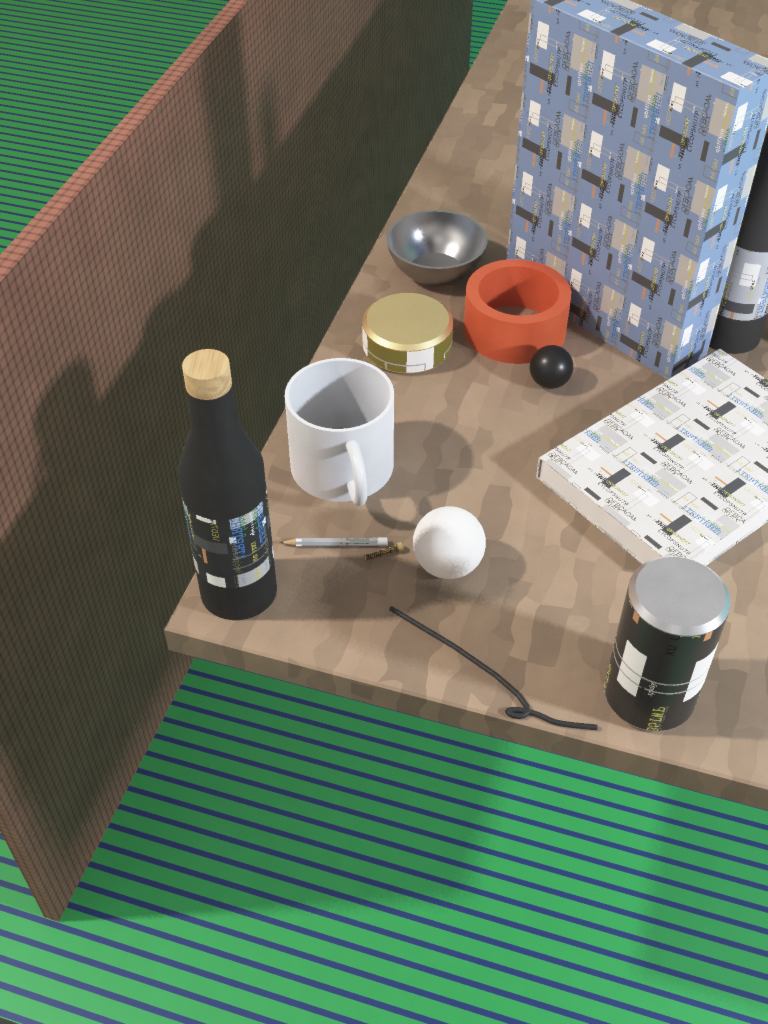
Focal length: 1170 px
Q1. Can you measure the point at 411,354 to the book at 674,464?
(A) 462 millimetres
(B) 258 millimetres
A1. B

Q2. What is the depth value of the book at 674,464?
(A) 554 millimetres
(B) 1724 millimetres
(C) 977 millimetres
A2. C

Q3. What's the camera depth reading for the ball at 551,366?
(A) 1841 millimetres
(B) 1049 millimetres
(C) 3232 millimetres
(D) 5675 millimetres
A3. B

Q4. Work out how far the pencil at 337,542 is from the camera's viewpoint.
(A) 944 millimetres
(B) 1743 millimetres
(C) 3217 millimetres
A4. A

Q5. I need to know: is the point at 89,319 nearer the camera than the point at 390,184 is?
(A) Yes
(B) No
A5. A

Q6. Estimate depth: the bowl at 436,246.
(A) 2518 millimetres
(B) 1213 millimetres
A6. B

Q7. Estimate depth: the point at 537,913.
(A) 1453 millimetres
(B) 326 millimetres
(C) 689 millimetres
A7. A

Q8. How far into the scene is the point at 411,354, counting from the camera?
(A) 1839 millimetres
(B) 361 millimetres
(C) 1069 millimetres
(D) 622 millimetres
A8. C

